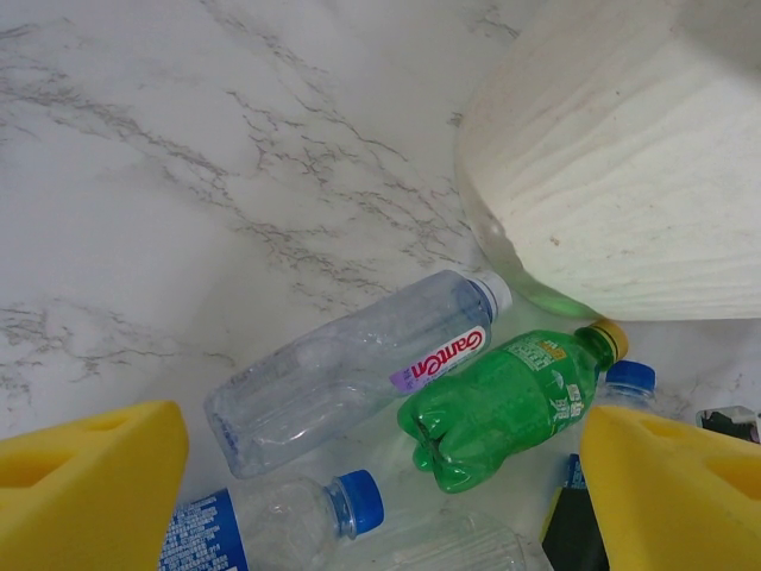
Tell me how far into the scene the green bottle sits, measured from the camera. Use centimetres. Tell me briefly.
Somewhere near 24.8 cm.
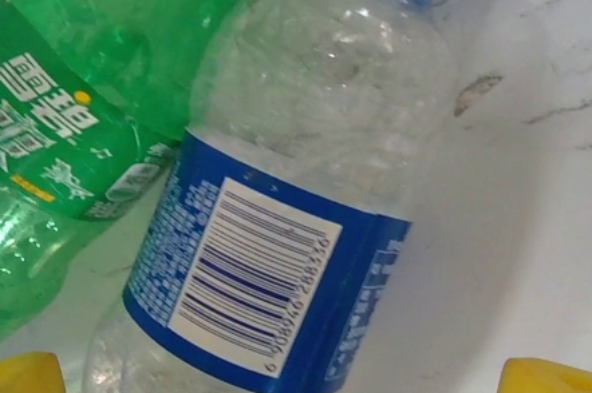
Tell me how far into the scene the blue label sits, measured from the camera. Use centimetres. Tell me briefly.
Somewhere near 10.0 cm.
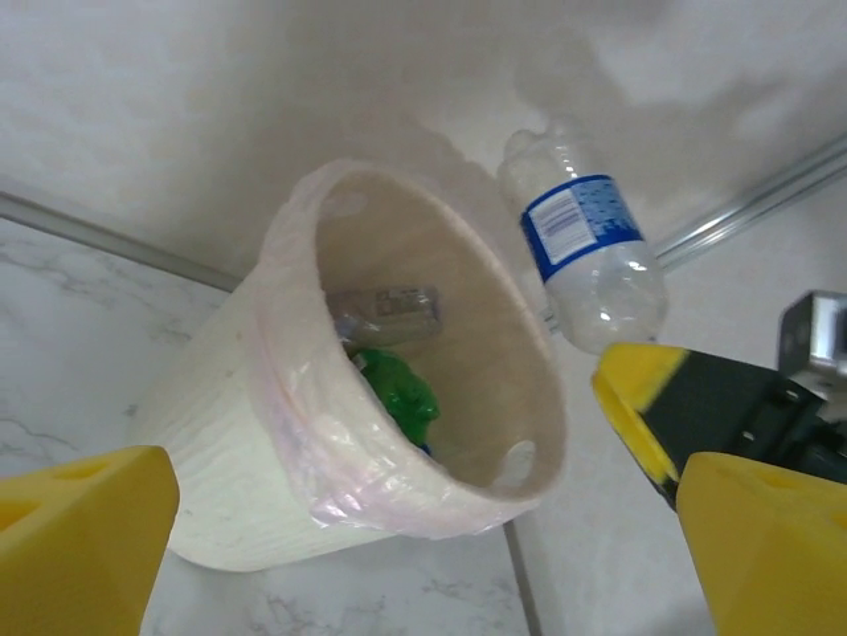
Tell me how far into the scene the bin sits, measured from the camera. Use centimetres. Tell me briefly.
Somewhere near 29.1 cm.
